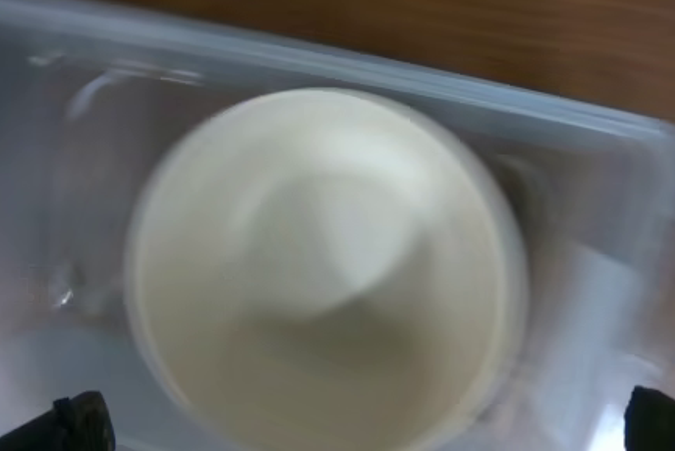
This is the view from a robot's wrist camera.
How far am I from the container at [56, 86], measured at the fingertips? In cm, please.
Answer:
29.6 cm
